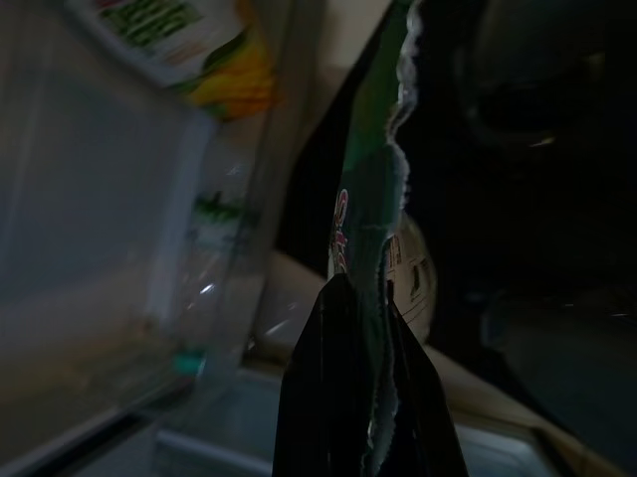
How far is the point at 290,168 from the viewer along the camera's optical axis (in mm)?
735

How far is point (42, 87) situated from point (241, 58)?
0.147m

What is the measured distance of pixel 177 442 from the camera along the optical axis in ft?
1.526

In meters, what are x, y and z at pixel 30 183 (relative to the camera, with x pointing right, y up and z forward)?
(-0.179, 0.035, 0.245)

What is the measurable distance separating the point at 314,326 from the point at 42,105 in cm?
25.6

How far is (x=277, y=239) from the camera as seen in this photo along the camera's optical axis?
756 mm

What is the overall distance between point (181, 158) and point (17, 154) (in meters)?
0.197

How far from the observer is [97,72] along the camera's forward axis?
0.927 ft

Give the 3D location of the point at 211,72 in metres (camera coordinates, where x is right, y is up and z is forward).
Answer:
(-0.088, 0.138, 0.328)

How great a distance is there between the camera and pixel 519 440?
59.8 centimetres

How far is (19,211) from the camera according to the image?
0.243 meters

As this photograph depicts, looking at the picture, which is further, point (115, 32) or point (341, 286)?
point (115, 32)

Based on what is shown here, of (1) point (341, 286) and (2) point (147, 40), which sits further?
(2) point (147, 40)

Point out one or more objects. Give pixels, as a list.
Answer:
- packet (370,247)

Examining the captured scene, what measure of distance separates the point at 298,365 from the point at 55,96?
0.268 metres

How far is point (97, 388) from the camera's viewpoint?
320 millimetres

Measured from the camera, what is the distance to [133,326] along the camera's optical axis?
0.403 meters
